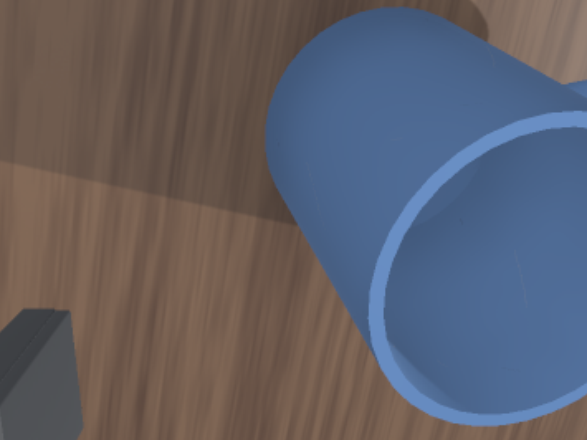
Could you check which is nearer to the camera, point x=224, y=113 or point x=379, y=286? point x=379, y=286
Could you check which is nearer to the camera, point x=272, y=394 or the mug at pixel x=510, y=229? mug at pixel x=510, y=229
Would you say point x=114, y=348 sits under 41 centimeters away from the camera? Yes
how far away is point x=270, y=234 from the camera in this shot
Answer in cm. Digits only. 24.1
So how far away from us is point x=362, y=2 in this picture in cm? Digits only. 21.7
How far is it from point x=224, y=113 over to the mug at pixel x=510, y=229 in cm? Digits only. 8.3
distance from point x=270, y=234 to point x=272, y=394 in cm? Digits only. 5.7
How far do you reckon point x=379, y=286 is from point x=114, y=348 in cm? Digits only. 11.7
